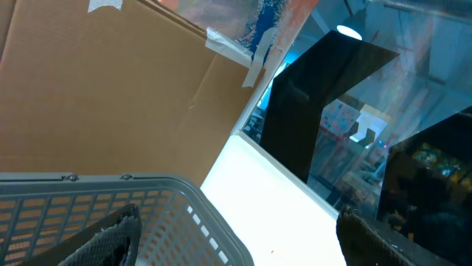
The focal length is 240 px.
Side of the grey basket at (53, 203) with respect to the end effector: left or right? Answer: Left.
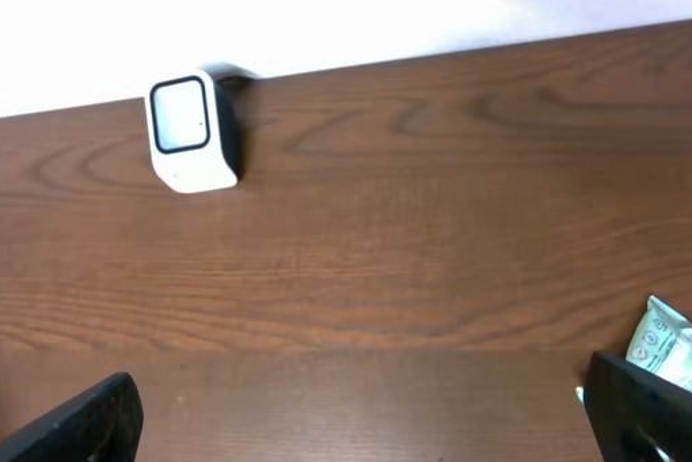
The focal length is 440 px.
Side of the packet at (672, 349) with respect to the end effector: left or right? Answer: Right.
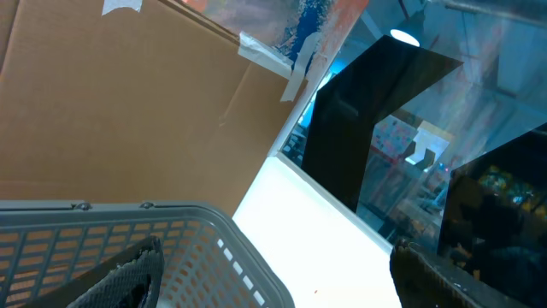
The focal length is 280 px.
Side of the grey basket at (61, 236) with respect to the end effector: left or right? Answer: Left.
